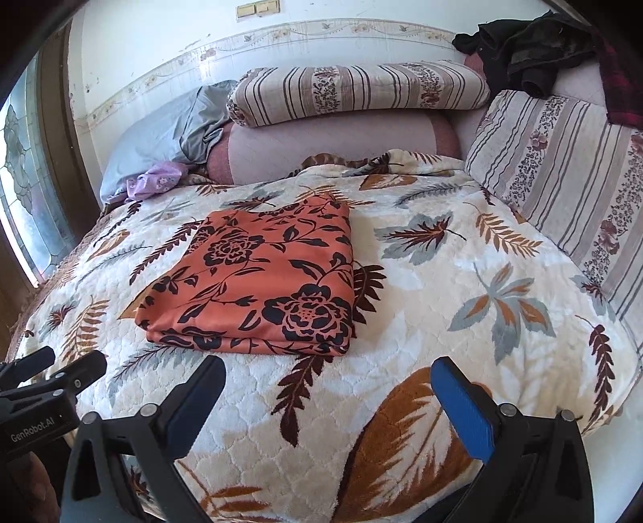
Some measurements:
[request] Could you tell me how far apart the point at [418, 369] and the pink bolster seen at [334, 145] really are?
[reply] ~62.2 cm
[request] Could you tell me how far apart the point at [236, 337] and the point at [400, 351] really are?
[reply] ~15.4 cm
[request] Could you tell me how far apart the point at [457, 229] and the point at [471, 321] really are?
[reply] ~19.3 cm
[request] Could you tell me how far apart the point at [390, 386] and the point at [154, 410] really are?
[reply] ~18.1 cm
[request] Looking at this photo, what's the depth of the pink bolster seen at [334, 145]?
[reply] 61.4 cm or so.
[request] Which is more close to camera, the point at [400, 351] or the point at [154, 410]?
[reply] It's the point at [154, 410].
